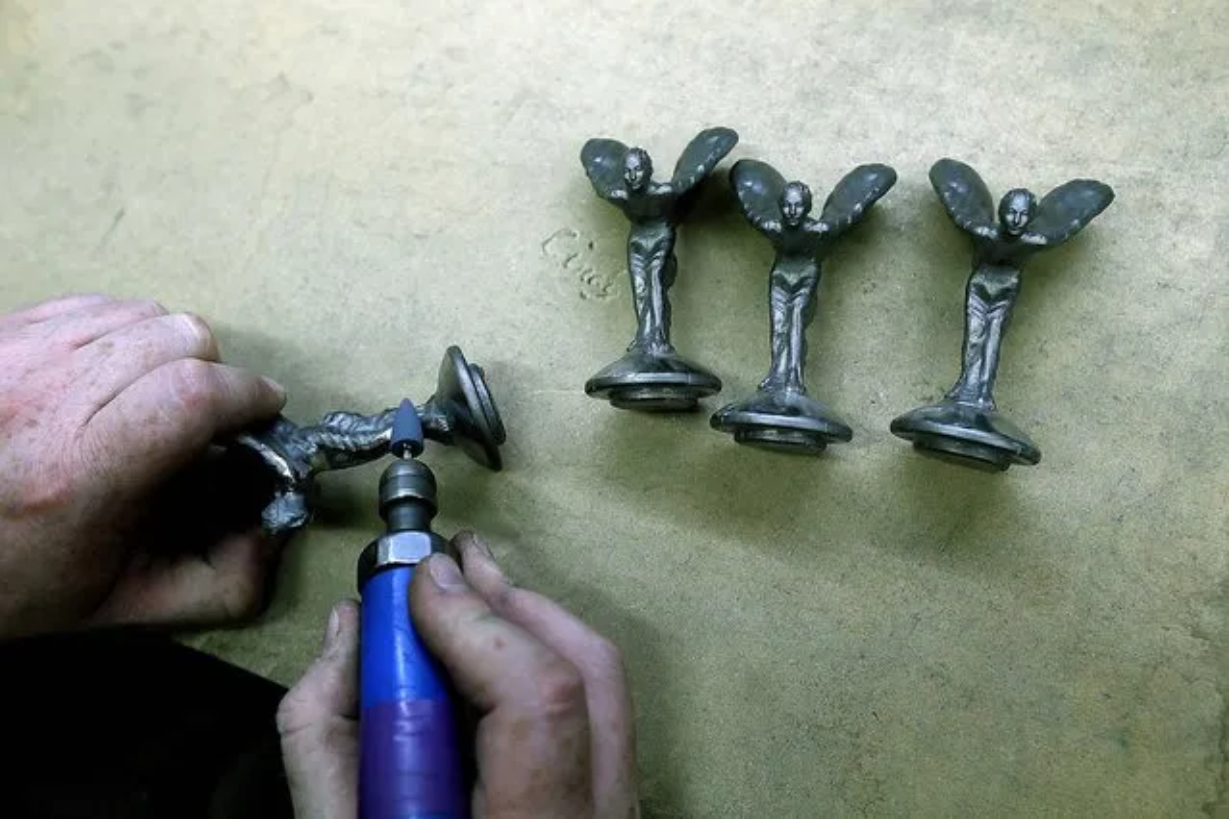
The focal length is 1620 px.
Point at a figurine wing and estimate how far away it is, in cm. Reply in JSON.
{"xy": [1068, 212], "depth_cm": 52.4}
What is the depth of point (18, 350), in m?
0.497
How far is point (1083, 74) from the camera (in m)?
0.564
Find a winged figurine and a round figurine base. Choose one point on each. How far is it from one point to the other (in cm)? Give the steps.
Winged figurine: pixel (993, 306), depth ≈ 52.5 cm
Round figurine base: pixel (966, 437), depth ≈ 48.9 cm
Gap across the image ≈ 4.5 cm
Depth gap = 52.5 - 48.9 = 3.6 cm
Total distance = sqrt(gap across the image^2 + depth gap^2) = sqrt(4.5^2 + 3.6^2) = 5.8 cm
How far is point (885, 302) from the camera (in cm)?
54.5
